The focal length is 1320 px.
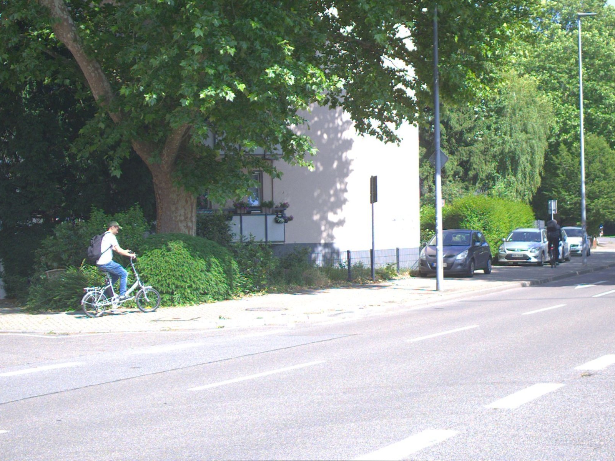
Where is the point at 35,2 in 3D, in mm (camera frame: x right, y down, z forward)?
(-5749, -4797, 27820)

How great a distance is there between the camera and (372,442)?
9.20 metres

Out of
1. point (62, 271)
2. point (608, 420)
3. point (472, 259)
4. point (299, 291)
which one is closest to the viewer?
point (608, 420)

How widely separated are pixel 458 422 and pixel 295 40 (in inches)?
672

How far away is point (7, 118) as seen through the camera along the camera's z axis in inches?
1313

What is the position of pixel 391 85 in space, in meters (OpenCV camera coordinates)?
(1.97, -3.40, 31.09)

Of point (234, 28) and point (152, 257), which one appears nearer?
point (234, 28)

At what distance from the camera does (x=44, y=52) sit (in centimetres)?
2791

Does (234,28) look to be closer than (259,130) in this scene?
Yes

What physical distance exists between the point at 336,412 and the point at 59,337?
11.4 metres

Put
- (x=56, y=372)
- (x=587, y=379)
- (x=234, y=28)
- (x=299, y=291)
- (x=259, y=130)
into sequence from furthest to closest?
(x=299, y=291)
(x=259, y=130)
(x=234, y=28)
(x=56, y=372)
(x=587, y=379)

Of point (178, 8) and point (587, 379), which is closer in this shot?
point (587, 379)

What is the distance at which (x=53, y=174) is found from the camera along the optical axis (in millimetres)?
32679

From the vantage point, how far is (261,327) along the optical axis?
22551mm

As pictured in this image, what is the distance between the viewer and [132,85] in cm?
2953

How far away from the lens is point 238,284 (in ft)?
93.5

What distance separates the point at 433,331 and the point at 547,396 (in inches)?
330

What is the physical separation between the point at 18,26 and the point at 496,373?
56.7 feet

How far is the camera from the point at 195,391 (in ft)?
41.8

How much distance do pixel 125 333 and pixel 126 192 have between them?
1291 cm

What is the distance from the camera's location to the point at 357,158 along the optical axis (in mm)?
43822

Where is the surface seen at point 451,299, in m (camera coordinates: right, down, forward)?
(3.25, 1.55, 29.70)

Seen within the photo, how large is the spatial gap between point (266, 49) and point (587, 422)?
16.4 m
